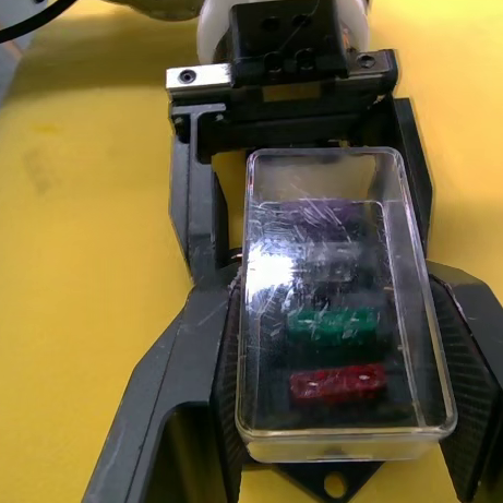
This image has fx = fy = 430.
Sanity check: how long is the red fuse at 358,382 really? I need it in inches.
0.7 inches
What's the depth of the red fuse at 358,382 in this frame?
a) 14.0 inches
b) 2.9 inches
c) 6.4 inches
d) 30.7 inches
b)
